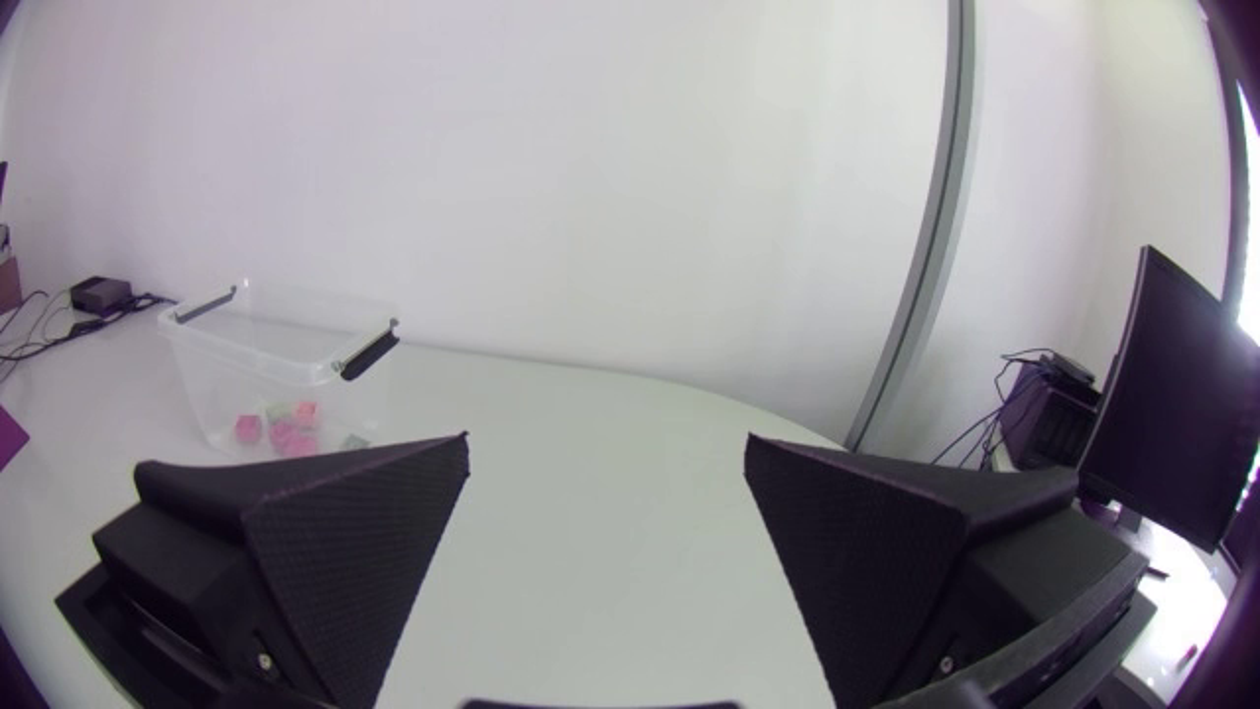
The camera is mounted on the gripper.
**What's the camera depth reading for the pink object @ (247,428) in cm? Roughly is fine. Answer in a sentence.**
Along the camera's viewing axis, the pink object @ (247,428) is 37 cm out.

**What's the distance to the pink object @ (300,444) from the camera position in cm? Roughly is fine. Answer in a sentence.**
As far as I can tell, the pink object @ (300,444) is 36 cm from the camera.

